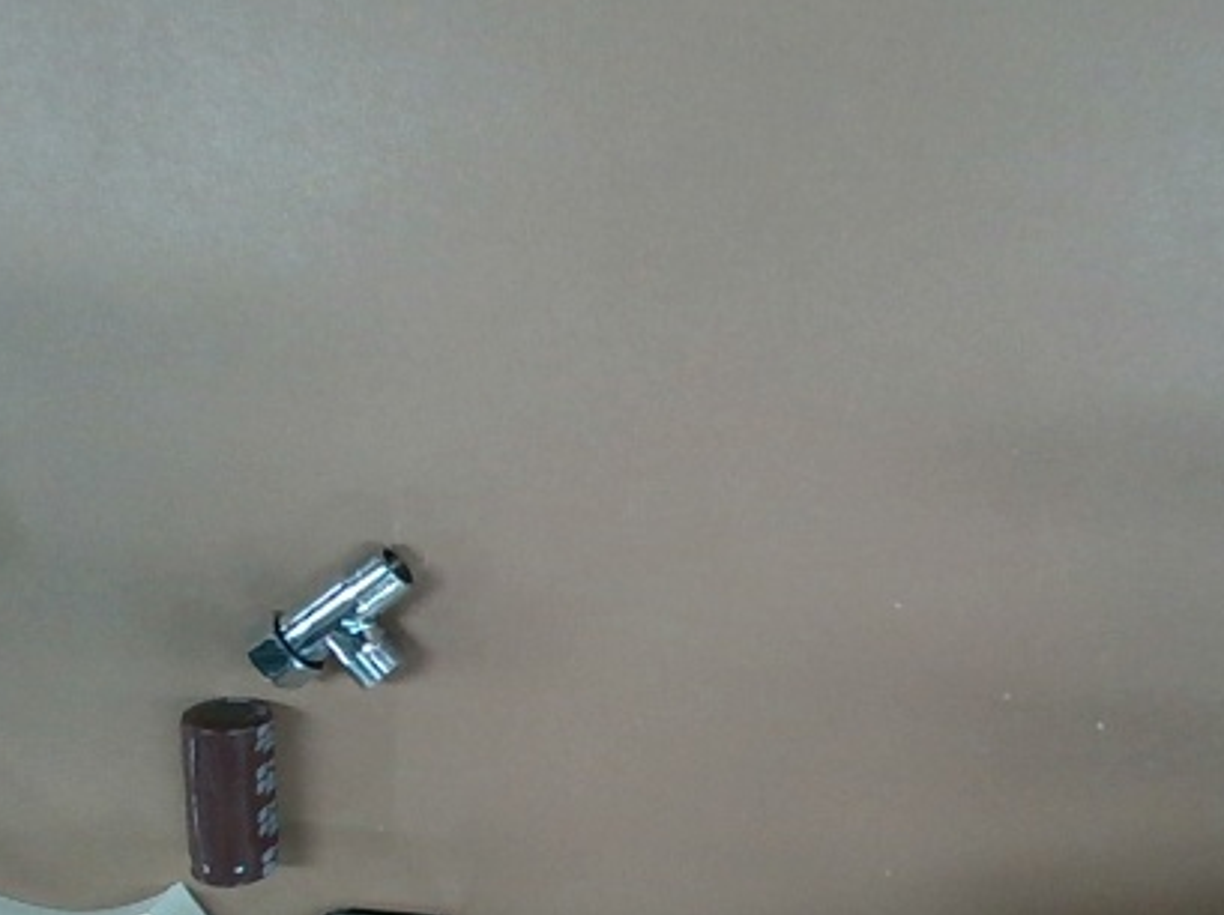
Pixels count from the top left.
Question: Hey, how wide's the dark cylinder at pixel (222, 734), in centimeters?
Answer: 2.9 cm

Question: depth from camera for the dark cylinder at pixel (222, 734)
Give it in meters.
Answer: 0.392 m

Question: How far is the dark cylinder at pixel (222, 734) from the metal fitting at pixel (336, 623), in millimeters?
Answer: 56 mm

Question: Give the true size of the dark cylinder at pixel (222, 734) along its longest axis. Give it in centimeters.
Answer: 6.4 cm

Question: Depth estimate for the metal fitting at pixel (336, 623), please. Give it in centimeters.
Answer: 38.6 cm

